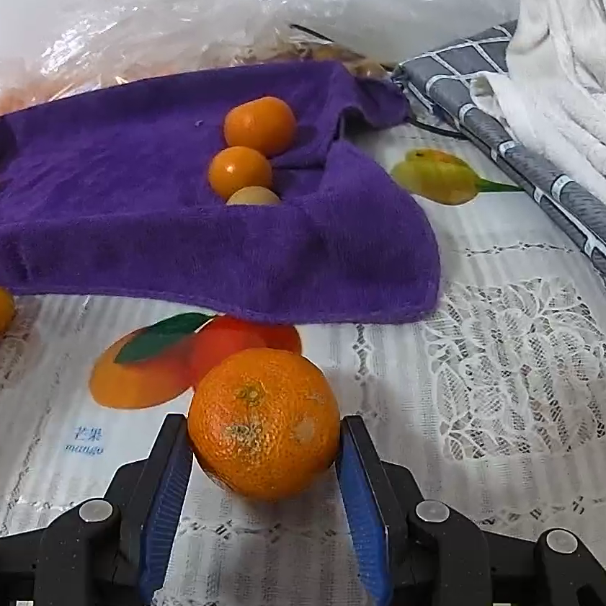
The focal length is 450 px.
If a grasp were aimed at the exact centre of this view, on which side of the towel seen at (104, 202) would the gripper close, left or right?
A) left B) right
B

After spinning the image half a turn, is the towel seen at (104, 202) on the right-hand side?
A) yes B) no
A

